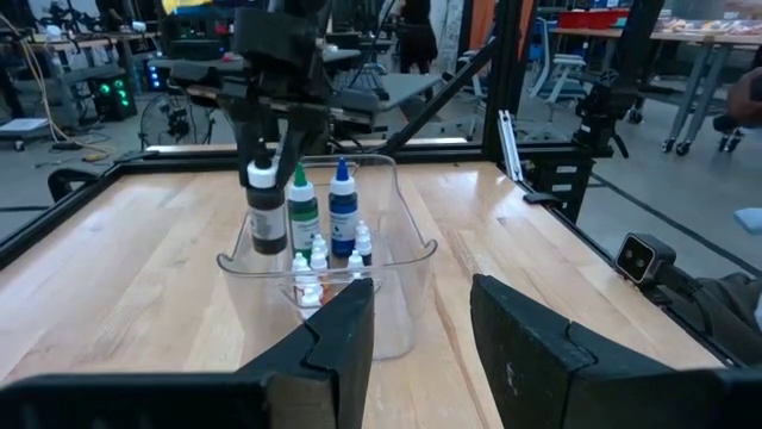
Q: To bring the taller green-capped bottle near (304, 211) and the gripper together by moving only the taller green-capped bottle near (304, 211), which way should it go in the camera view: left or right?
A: right
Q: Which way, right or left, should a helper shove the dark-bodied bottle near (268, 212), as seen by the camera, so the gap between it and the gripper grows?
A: left
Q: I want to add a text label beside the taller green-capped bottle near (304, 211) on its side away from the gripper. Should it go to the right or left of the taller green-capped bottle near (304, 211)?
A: left
